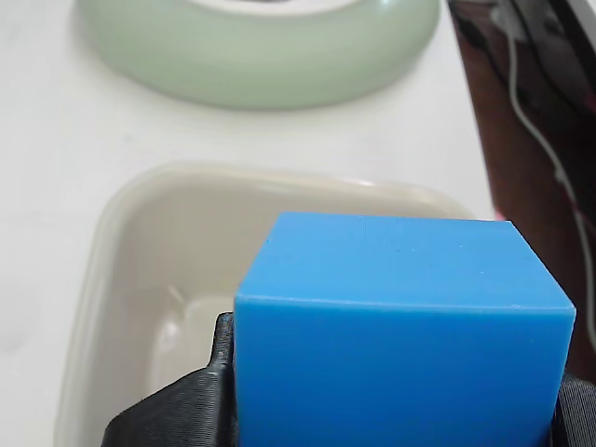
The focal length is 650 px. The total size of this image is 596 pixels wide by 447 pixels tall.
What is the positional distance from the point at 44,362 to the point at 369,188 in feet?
0.674

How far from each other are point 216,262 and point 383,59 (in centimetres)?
23.9

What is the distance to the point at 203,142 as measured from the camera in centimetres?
44.1

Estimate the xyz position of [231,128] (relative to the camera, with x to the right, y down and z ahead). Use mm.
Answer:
(-60, -70, 452)

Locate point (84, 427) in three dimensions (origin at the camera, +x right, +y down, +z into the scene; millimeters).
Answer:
(-100, 88, 249)

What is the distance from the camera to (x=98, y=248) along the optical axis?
293 millimetres

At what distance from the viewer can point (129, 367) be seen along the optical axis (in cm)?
31.5

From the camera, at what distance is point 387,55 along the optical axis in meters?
0.504

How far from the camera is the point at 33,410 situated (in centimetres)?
30.9

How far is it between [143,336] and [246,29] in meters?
0.273

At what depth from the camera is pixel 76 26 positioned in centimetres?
50.0

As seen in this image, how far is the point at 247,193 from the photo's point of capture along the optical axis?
32.2 cm

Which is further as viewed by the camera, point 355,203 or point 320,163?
point 320,163

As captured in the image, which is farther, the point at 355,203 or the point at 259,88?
the point at 259,88

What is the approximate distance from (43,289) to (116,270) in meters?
0.089

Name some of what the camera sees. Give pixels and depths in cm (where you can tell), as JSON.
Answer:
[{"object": "white bin", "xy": [101, 251], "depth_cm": 29.2}, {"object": "blue cube", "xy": [400, 335]}, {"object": "pale green round dish", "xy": [260, 56], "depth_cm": 48.2}]

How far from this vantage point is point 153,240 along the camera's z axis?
328mm
